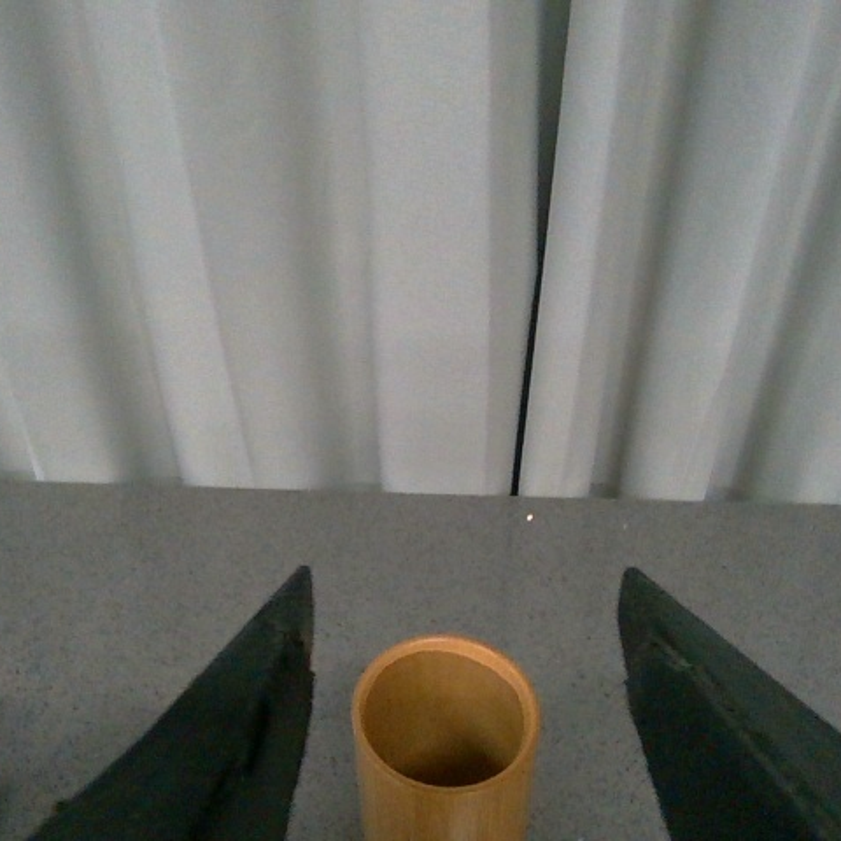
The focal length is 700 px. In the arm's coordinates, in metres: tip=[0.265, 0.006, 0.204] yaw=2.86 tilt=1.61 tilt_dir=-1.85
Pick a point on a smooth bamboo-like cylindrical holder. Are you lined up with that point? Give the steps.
Smooth bamboo-like cylindrical holder: pixel (442, 708)
Going straight down, the gripper lands: below the picture
Gap right in the picture ≈ 0.008 m
Gap up in the picture ≈ 0.160 m
Picture right, in the arm's axes = (cos(yaw), sin(yaw)) = (cos(2.86), sin(2.86)) = (-0.961, 0.278)
Picture up, in the arm's axes = (-sin(yaw), cos(yaw)) = (-0.278, -0.961)
Move = gap right · picture right + gap up · picture up = 0.008 · (-0.961, 0.278) + 0.160 · (-0.278, -0.961) = (-0.052, -0.152) m
Goal = tip + move = (0.265, 0.006) + (-0.052, -0.152) = (0.213, -0.146) m
Length of the move = √((-0.052)² + (-0.152)²) = 0.161 m
Lined up (within 0.02 m)? 0.161 ≥ 0.02, so no
